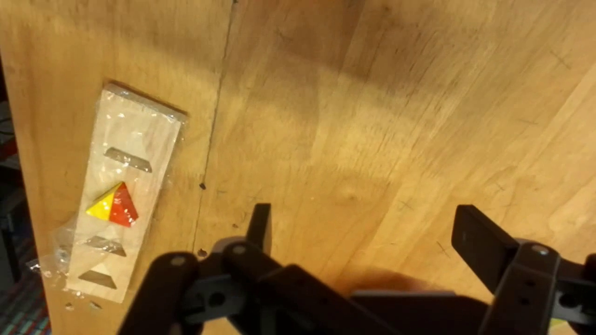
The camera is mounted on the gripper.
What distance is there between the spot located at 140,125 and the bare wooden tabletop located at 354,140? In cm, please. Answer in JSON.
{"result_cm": 15.1}
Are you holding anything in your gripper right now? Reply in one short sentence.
No, there is nothing between my gripper's fingers.
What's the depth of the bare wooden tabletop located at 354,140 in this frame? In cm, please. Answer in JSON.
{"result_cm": 25.2}
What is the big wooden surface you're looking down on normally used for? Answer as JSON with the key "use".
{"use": "putting things on and working at"}
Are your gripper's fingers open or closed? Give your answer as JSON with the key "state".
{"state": "open"}
